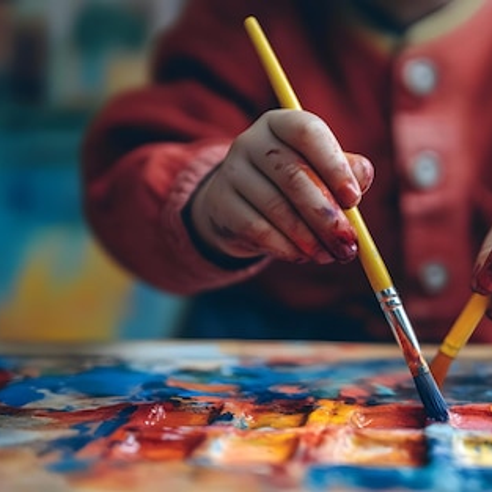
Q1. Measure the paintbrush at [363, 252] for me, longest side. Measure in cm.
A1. 16.9 centimeters

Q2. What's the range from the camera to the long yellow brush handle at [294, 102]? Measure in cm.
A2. 56.8 centimeters

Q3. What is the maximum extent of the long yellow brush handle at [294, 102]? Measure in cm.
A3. 11.6 centimeters

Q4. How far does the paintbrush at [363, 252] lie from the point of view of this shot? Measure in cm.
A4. 55.5 centimeters

